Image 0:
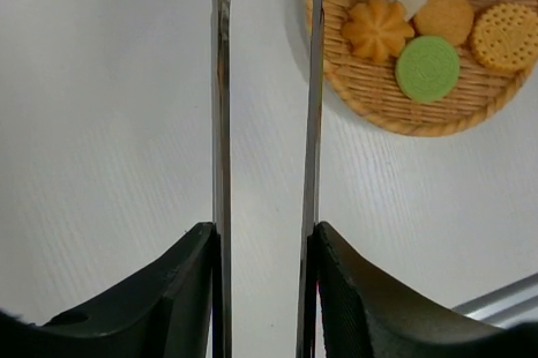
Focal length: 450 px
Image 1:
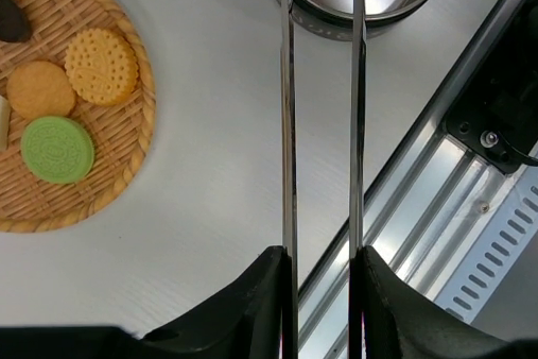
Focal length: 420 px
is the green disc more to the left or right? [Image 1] left
